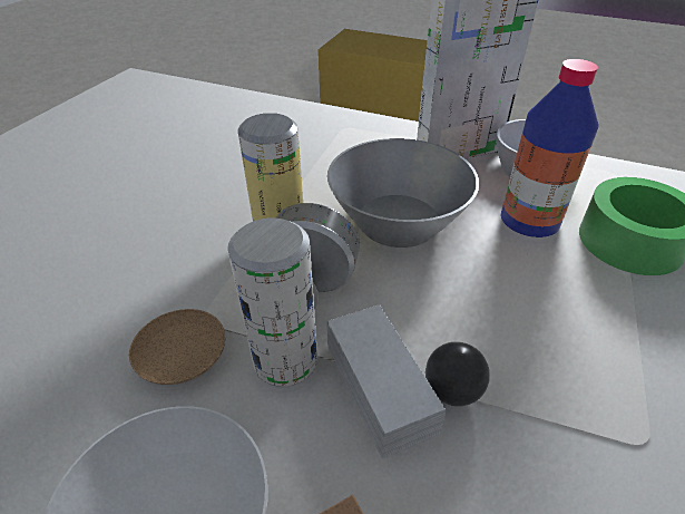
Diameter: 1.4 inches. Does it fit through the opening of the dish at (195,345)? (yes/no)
yes
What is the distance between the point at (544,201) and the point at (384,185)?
around 7.0 inches
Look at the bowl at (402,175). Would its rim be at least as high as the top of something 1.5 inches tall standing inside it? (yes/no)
yes
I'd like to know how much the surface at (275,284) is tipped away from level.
around 90°
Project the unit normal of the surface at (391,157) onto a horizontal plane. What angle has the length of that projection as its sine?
around 62°
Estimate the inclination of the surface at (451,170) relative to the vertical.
around 27°
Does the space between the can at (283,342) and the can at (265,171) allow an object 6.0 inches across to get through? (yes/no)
no
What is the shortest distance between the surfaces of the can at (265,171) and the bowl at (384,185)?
around 1.1 inches
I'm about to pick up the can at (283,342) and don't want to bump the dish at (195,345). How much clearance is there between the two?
around 1.0 inches
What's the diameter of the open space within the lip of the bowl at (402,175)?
around 6.0 inches
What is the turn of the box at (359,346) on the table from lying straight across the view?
around 68°
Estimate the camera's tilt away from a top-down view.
around 48°
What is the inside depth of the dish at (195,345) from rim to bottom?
around 0.4 inches
